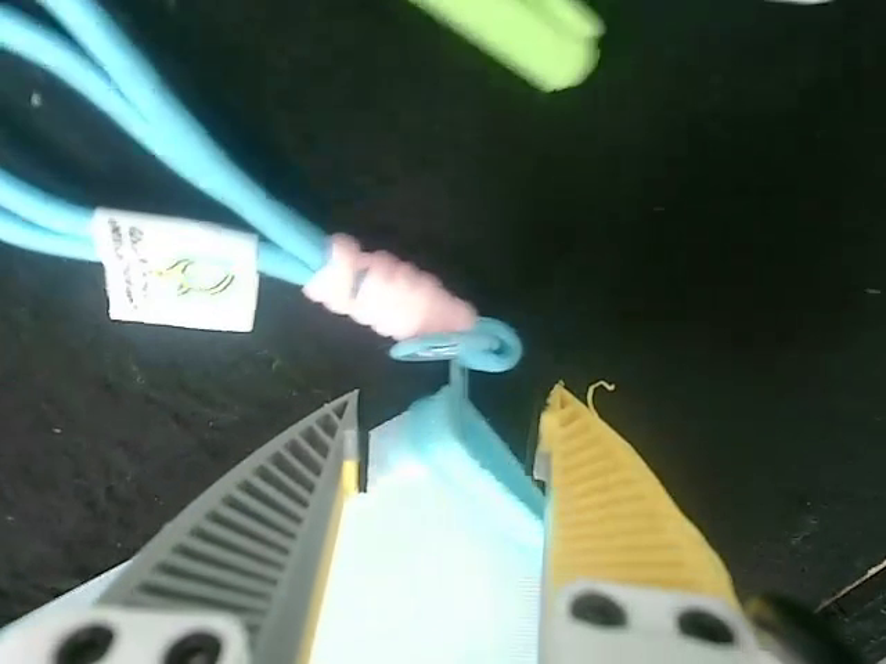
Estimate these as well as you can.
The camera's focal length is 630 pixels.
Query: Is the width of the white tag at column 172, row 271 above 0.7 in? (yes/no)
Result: Yes.
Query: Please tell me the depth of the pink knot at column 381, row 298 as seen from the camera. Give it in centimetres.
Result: 15
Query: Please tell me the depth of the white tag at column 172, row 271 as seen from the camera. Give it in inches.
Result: 6
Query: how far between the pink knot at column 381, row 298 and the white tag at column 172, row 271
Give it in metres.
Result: 0.05
